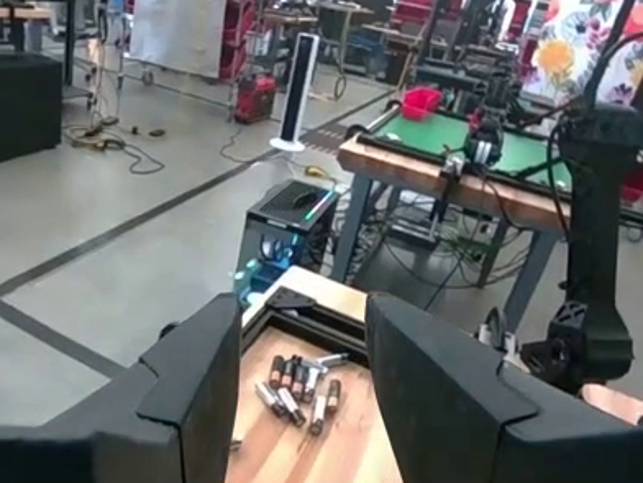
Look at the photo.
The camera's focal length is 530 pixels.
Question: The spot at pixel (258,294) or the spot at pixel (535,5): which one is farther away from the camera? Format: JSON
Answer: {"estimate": "spot at pixel (535,5)"}

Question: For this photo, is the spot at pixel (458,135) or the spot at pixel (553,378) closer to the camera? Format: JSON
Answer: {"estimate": "spot at pixel (553,378)"}

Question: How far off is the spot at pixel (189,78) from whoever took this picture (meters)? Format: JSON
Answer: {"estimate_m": 5.37}

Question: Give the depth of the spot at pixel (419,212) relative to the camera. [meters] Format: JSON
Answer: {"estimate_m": 3.04}

